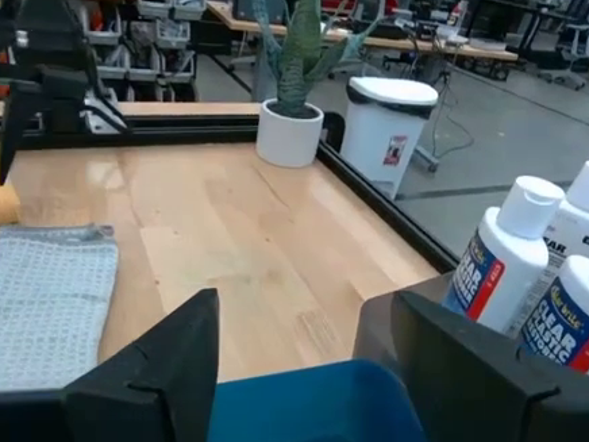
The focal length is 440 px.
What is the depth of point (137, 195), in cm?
53.0
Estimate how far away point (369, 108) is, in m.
2.12
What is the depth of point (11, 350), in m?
0.30
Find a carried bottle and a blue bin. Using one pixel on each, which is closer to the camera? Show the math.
Carried bottle: pixel (504, 260), depth ≈ 25.6 cm
Blue bin: pixel (320, 419), depth ≈ 28.3 cm
Compare the depths: 25.6 < 28.3
Answer: carried bottle
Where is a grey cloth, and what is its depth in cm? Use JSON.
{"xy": [23, 348], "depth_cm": 30.5}
